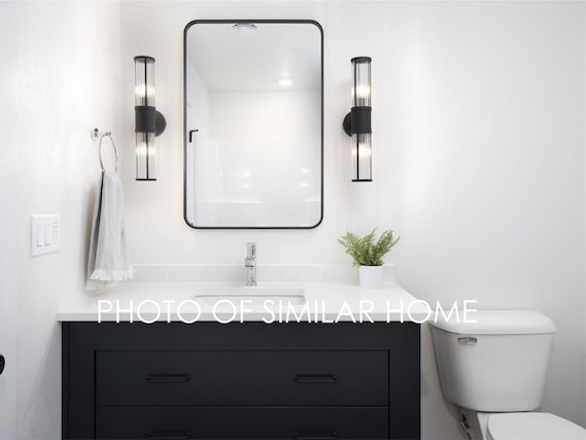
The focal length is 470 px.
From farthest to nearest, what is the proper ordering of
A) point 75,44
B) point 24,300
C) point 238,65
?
1. point 238,65
2. point 75,44
3. point 24,300

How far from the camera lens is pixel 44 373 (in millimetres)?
1398

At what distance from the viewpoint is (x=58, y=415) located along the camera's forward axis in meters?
1.47

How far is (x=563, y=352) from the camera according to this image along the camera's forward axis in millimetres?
2077

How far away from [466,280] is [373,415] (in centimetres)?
84

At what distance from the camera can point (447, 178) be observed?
208 cm

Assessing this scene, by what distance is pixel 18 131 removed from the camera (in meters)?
1.24

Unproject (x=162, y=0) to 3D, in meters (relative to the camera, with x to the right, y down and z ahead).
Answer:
(-0.58, -0.97, 2.08)

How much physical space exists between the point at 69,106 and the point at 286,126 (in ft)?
2.85

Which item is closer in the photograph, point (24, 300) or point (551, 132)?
point (24, 300)

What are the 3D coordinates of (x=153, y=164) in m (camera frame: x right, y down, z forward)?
(-0.59, -0.24, 2.01)

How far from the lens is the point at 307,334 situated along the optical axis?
150 centimetres

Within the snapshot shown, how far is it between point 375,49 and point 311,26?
0.98 ft

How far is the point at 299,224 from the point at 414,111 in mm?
707

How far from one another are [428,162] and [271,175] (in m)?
0.69

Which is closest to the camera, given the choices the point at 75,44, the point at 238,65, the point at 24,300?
the point at 24,300

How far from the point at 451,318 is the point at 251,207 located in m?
0.95

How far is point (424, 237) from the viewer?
2079 millimetres

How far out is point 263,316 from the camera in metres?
1.46

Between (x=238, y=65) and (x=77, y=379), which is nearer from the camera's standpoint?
(x=77, y=379)

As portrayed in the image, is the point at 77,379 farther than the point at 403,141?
No

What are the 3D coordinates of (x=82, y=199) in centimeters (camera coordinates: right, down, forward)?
(-76, -7, 169)

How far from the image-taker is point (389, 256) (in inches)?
81.7
